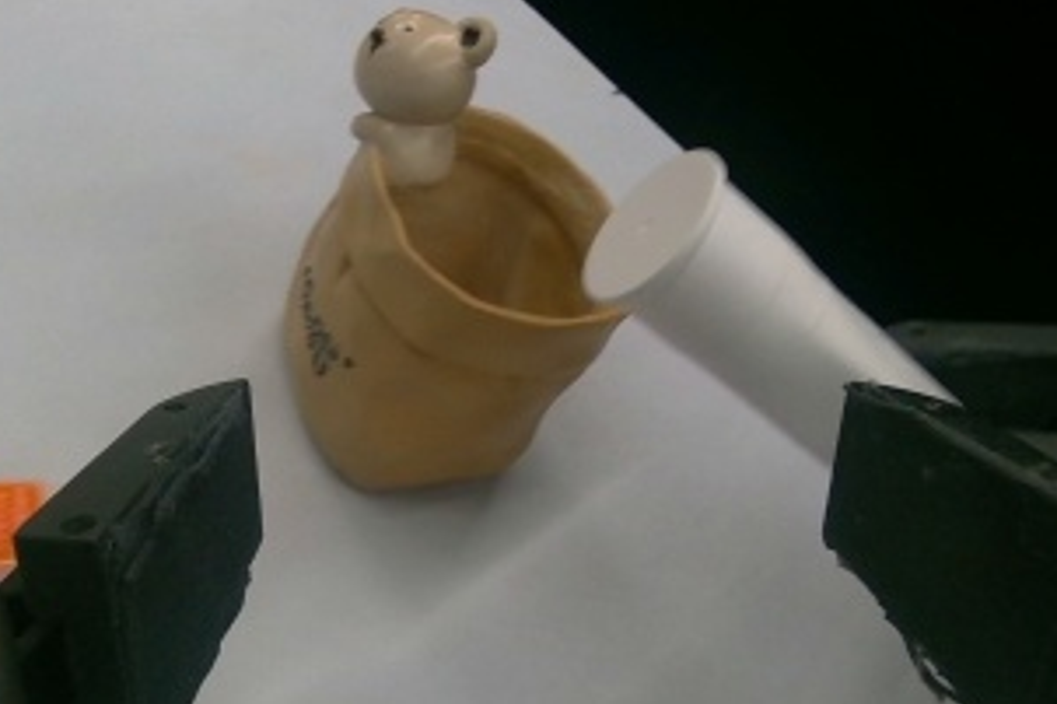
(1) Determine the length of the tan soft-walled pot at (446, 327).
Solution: 10 cm
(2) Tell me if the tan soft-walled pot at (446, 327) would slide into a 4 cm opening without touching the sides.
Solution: nope
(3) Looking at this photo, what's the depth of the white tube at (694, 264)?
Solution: 11 cm
